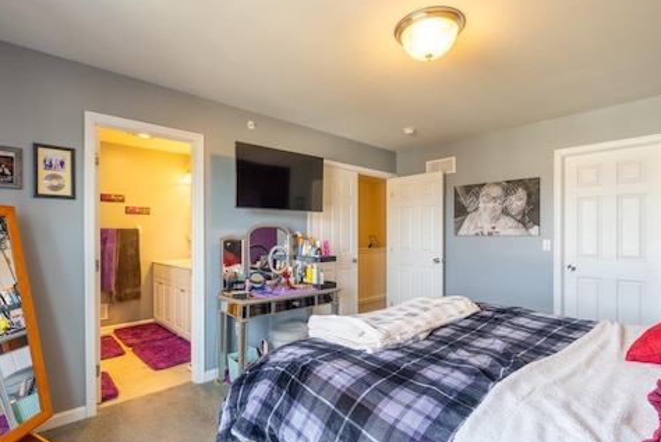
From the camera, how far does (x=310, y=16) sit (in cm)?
186

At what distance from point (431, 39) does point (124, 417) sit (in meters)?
3.02

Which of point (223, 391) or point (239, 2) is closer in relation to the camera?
point (239, 2)

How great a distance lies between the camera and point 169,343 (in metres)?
3.67

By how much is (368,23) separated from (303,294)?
198 cm

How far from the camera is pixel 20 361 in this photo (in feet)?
6.01

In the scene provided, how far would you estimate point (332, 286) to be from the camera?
3137 millimetres

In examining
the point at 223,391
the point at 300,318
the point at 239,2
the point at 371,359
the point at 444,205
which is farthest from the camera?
the point at 444,205

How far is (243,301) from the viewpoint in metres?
2.55

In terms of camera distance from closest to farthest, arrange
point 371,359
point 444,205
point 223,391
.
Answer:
point 371,359 → point 223,391 → point 444,205

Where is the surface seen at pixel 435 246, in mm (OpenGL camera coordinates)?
(1238, -312, -4042)

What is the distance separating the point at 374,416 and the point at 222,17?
79.5 inches

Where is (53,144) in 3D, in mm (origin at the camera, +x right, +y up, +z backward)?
(-1801, 490, -2194)

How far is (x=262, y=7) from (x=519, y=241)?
126 inches

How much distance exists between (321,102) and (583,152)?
249cm

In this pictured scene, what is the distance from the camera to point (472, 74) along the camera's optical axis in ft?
8.27

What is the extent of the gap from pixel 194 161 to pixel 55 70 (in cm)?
103

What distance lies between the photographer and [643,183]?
3.00 meters

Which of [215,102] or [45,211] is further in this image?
[215,102]

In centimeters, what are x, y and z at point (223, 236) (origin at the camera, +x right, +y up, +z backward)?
(-94, -14, -296)

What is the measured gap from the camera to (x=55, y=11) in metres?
1.81

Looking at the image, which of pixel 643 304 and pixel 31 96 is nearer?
pixel 31 96

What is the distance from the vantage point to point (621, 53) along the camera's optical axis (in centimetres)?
224
